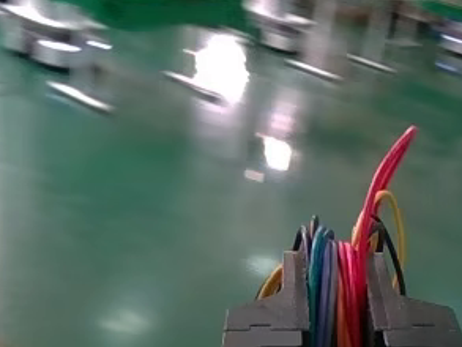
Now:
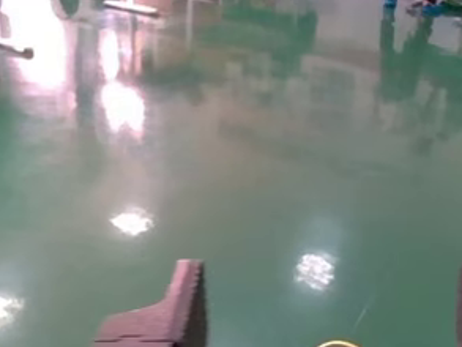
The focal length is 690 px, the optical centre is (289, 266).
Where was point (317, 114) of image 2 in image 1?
out of view
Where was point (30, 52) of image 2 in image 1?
[216, 97]
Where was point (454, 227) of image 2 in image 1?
out of view
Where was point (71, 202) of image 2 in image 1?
[236, 241]
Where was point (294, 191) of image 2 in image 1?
[441, 270]
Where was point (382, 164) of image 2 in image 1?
out of view
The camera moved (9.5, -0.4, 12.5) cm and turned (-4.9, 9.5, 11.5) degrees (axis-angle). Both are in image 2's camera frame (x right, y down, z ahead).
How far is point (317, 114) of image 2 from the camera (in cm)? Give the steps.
Match in image 1: out of view, so can't triangulate
Estimated depth ≈ 327.7 cm
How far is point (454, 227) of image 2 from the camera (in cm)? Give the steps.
Match in image 1: out of view, so can't triangulate
Estimated depth ≈ 248.7 cm
